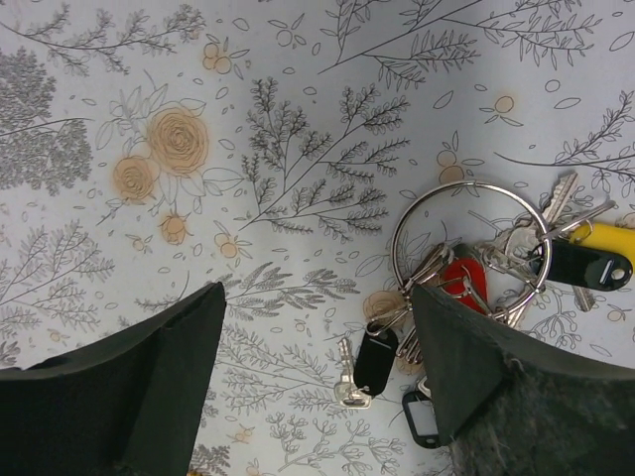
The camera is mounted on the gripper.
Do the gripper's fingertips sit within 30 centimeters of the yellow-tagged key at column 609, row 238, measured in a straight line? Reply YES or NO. YES
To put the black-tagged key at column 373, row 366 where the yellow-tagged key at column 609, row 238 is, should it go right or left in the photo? right
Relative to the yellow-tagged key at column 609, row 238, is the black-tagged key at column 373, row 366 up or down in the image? down
